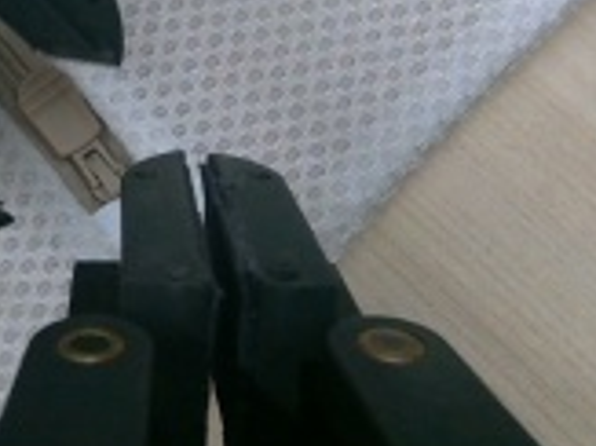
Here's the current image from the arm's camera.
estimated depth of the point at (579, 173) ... 15.3 centimetres.
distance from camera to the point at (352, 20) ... 15.4 centimetres.
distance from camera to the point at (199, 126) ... 14.8 centimetres.
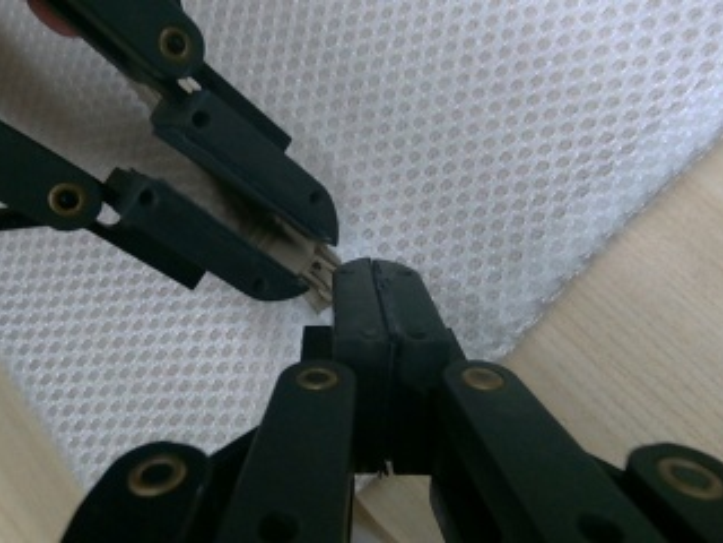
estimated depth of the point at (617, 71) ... 11.4 centimetres.
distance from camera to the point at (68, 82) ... 12.7 centimetres.
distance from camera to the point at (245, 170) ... 8.7 centimetres.
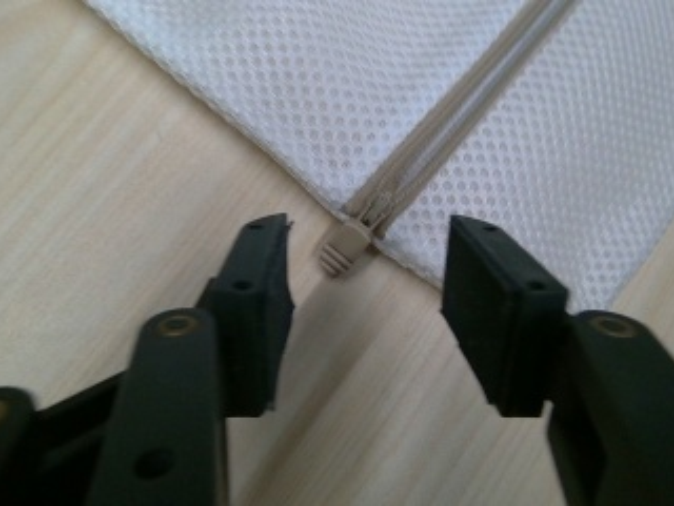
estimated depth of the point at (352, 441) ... 12.8 centimetres.
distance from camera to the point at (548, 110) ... 15.9 centimetres.
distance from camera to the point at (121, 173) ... 13.3 centimetres.
